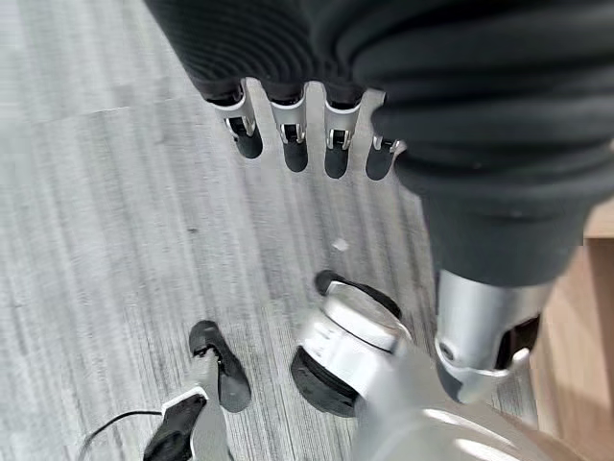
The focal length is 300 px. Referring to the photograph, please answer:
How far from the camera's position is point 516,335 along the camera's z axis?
2.95 inches

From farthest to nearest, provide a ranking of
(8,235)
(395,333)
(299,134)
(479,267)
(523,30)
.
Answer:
(8,235), (395,333), (299,134), (479,267), (523,30)

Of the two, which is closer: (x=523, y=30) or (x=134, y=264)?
(x=523, y=30)

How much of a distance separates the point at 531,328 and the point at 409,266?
59.2 cm

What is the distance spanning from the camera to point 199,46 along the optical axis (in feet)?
0.246

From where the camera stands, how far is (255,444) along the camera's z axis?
0.643 meters

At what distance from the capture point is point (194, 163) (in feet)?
1.972

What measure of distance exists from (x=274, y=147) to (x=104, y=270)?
1.395 ft

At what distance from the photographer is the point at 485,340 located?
77 millimetres

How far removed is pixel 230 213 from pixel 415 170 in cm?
58.4

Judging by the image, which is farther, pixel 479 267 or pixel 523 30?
pixel 479 267

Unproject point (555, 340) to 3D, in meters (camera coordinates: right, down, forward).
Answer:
(0.495, 0.189, 0.609)

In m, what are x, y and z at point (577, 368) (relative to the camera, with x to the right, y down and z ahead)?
(0.543, 0.248, 0.612)

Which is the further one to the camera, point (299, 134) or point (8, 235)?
point (8, 235)

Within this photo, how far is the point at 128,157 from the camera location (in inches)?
23.21

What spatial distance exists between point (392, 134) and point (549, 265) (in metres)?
0.042

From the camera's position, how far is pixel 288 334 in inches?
25.01

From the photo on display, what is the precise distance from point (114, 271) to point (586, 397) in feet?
3.313

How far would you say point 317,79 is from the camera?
82 millimetres

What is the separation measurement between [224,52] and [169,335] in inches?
25.60

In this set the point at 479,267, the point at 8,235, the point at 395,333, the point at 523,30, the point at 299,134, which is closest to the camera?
the point at 523,30

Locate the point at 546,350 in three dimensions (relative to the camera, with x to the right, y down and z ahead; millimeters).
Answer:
(477, 209, 612)

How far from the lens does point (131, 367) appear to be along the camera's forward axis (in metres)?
0.614
